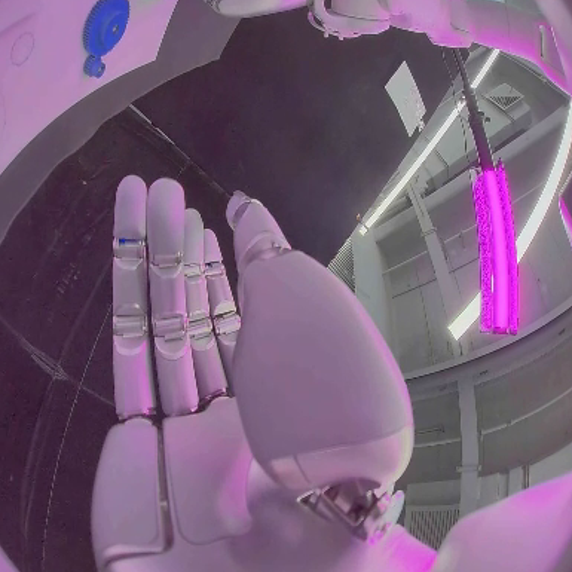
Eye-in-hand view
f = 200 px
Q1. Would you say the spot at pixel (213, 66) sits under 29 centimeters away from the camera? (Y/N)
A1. N

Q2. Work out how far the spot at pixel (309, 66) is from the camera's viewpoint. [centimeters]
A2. about 70.1 centimeters

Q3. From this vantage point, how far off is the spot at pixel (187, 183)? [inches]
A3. about 30.5 inches

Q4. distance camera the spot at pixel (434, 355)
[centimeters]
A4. about 205.9 centimeters

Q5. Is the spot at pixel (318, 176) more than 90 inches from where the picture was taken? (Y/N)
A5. N

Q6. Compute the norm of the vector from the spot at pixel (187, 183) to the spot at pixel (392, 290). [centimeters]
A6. about 291.9 centimeters

